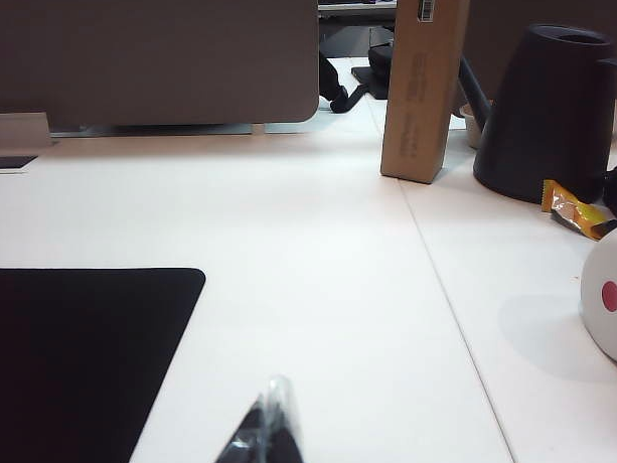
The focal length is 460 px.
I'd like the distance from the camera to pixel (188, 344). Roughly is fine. About 33 centimeters.
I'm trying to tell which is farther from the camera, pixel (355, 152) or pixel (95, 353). Pixel (355, 152).
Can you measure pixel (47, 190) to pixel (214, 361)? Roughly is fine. About 39 centimeters.
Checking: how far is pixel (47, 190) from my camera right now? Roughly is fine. About 57 centimeters.
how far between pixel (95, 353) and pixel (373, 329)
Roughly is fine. About 20 centimeters.
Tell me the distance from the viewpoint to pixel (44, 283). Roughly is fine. About 39 centimeters.
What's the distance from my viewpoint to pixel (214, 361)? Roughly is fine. About 31 centimeters.
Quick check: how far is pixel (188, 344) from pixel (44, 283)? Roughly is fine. About 16 centimeters.
